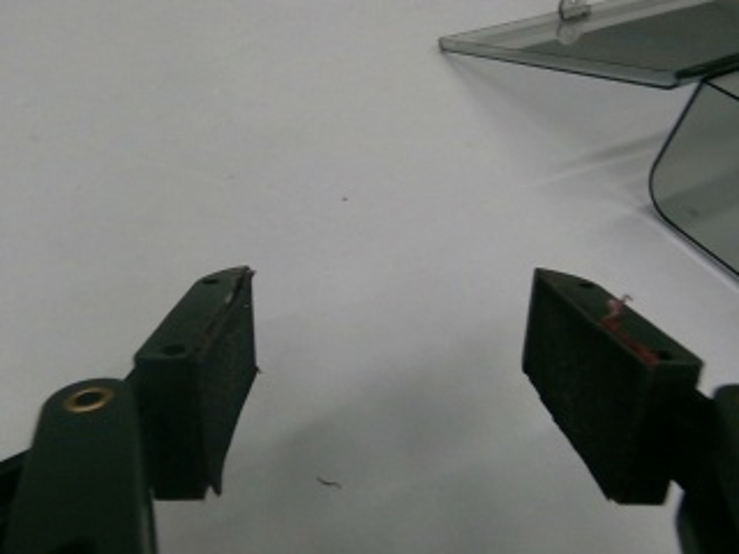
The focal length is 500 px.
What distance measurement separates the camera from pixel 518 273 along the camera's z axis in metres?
0.16

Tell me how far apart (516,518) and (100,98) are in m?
0.22

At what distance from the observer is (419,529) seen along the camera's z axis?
0.11 metres

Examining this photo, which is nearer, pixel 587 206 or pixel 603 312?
pixel 603 312

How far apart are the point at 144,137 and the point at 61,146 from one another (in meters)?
0.03

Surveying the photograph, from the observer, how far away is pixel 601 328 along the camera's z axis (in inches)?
3.06

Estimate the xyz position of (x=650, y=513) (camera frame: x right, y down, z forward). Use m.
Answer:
(0.061, 0.052, 0.112)

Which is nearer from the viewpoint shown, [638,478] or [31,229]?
[638,478]

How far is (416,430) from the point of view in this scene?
0.12m

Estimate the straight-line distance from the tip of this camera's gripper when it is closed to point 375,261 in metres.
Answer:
0.04

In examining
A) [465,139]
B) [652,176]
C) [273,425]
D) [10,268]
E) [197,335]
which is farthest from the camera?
[465,139]

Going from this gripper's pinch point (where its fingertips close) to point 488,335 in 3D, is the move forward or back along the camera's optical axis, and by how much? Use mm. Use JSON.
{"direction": "forward", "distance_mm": 27}

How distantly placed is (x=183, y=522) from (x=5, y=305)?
8.4 centimetres

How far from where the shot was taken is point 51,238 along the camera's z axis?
6.05 inches

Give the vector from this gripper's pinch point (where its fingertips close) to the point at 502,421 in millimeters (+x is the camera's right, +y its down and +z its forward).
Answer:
(29, 28, 10)

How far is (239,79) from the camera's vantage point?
22.2cm

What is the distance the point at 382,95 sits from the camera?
219 millimetres

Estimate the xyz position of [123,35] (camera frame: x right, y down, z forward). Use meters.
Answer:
(-0.123, -0.121, 0.243)

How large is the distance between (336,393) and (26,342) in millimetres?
84

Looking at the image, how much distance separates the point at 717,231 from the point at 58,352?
206 millimetres

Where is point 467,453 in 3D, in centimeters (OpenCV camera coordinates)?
(2.3, 4.1, 11.9)

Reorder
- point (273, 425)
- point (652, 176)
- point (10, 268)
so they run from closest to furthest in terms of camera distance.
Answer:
point (273, 425) → point (10, 268) → point (652, 176)

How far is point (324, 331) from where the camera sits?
0.14 meters

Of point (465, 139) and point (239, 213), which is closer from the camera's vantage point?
point (239, 213)

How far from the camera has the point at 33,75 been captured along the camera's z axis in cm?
21.6

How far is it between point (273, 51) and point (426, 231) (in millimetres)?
136

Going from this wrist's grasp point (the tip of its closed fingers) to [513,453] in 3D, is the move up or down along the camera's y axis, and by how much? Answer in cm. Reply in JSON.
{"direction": "down", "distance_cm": 3.4}
